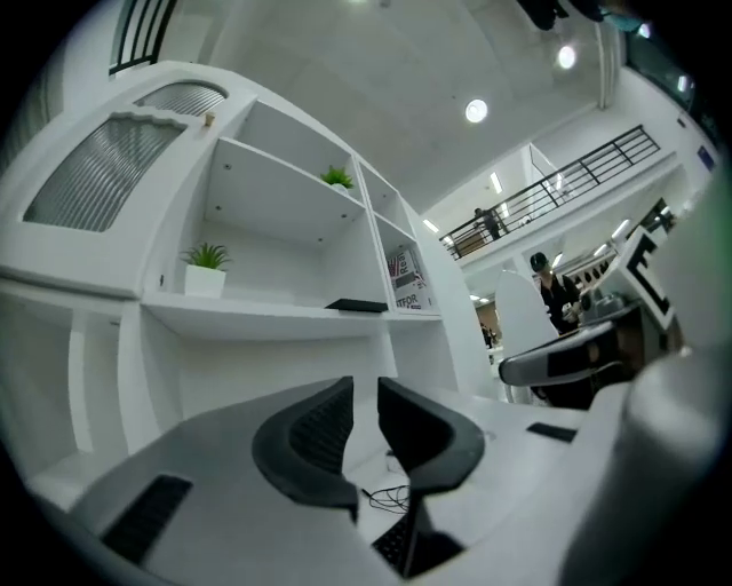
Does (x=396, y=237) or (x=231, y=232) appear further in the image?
(x=396, y=237)

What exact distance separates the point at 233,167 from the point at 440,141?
481.4 cm

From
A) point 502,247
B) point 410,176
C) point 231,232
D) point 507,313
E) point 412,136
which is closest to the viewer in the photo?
point 231,232

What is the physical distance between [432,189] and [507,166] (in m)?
2.30

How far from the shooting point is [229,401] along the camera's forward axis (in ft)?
0.96

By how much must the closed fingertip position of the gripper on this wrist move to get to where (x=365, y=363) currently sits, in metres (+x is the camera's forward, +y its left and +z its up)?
(0.511, 0.007, -0.213)

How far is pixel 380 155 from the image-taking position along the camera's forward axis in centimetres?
339.4

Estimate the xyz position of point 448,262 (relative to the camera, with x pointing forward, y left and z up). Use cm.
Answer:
(196.2, -101.7, 36.5)

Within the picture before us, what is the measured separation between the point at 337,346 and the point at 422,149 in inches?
187.11

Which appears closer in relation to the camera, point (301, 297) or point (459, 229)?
point (301, 297)

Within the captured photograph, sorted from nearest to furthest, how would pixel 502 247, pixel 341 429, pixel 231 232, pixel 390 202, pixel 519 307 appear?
pixel 341 429 < pixel 231 232 < pixel 390 202 < pixel 519 307 < pixel 502 247

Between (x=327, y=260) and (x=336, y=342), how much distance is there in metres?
0.28

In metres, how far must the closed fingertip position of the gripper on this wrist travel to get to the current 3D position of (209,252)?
0.25

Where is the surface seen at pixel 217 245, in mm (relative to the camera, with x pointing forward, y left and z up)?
(371, 394, 126)

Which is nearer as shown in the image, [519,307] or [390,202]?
[390,202]

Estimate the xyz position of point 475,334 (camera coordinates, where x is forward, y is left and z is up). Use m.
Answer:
(1.753, -1.257, -0.483)

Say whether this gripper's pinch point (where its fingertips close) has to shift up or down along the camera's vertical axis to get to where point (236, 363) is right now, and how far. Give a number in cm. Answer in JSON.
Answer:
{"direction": "down", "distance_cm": 11.4}

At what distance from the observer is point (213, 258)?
187 mm

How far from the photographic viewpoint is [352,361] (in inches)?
23.00

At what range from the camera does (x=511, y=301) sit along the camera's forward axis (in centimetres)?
133.7

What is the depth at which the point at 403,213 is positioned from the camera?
73.5 cm

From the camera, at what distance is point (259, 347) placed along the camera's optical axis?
0.39m

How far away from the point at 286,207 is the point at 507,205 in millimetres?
5559

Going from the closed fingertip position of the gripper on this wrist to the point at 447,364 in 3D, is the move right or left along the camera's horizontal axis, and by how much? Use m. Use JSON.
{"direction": "right", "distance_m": 0.277}

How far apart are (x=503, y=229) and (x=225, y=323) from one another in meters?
5.27

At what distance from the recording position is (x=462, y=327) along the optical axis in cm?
147.4

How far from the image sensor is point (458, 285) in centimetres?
187.3
